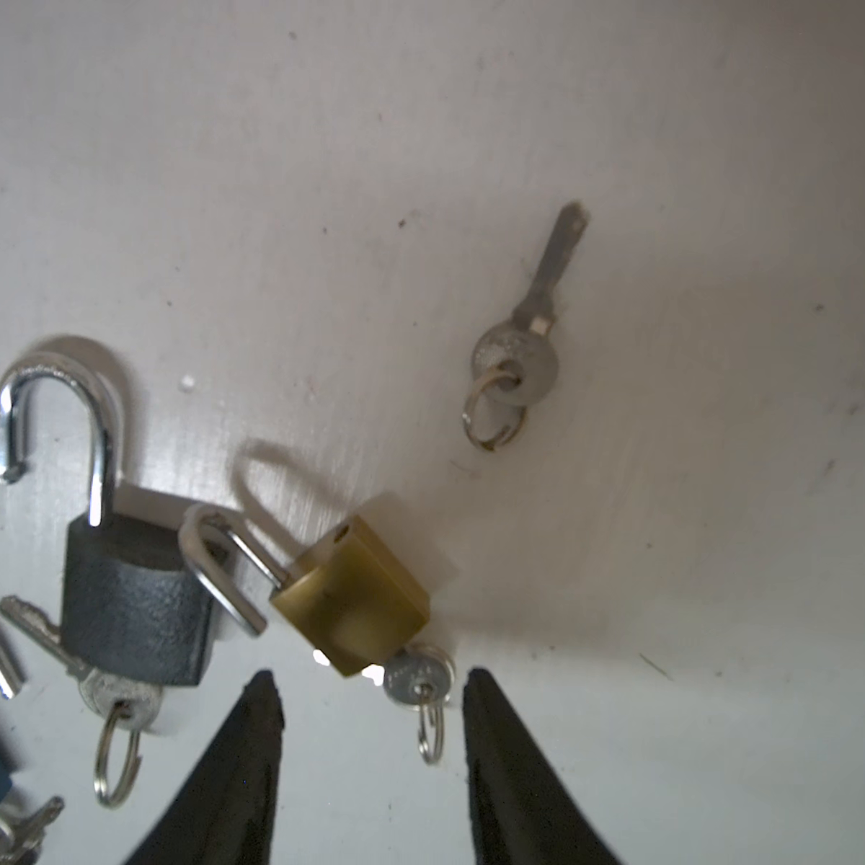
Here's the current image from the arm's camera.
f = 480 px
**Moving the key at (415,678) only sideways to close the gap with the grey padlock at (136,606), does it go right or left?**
Left

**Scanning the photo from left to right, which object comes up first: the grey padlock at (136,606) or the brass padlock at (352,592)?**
The grey padlock

